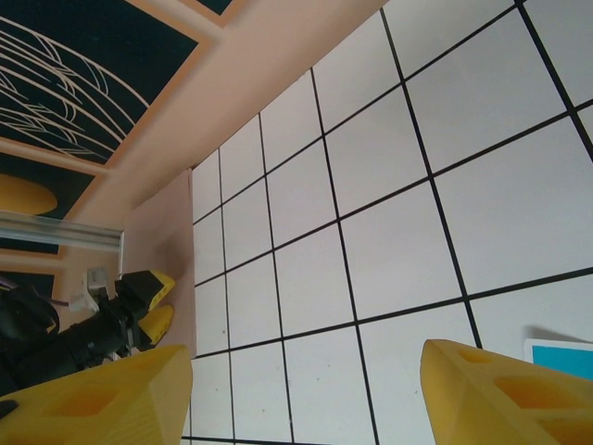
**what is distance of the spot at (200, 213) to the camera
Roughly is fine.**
57 centimetres

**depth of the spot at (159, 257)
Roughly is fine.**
65 centimetres

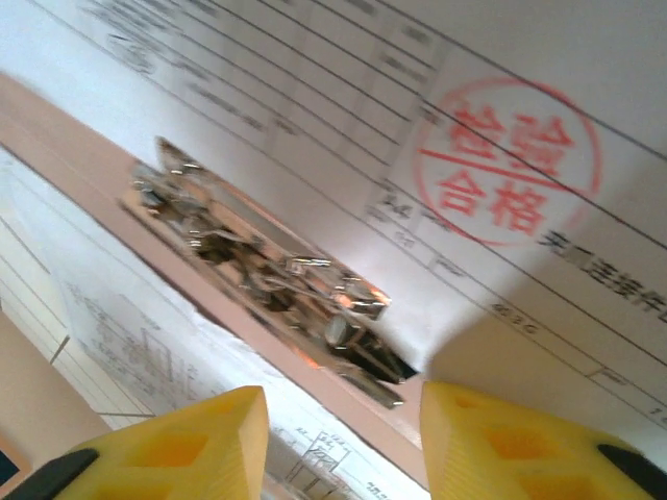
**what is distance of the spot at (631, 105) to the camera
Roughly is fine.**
5 centimetres

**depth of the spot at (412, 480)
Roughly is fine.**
13 centimetres

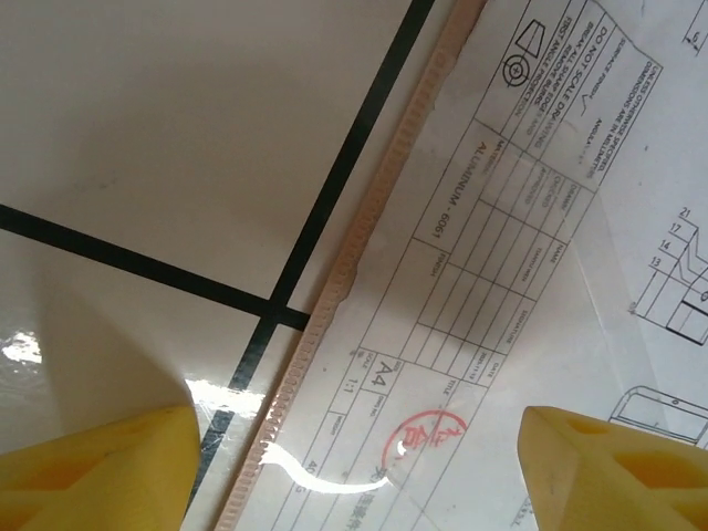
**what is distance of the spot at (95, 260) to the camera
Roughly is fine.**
8 centimetres

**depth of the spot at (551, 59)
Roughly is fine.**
9 centimetres

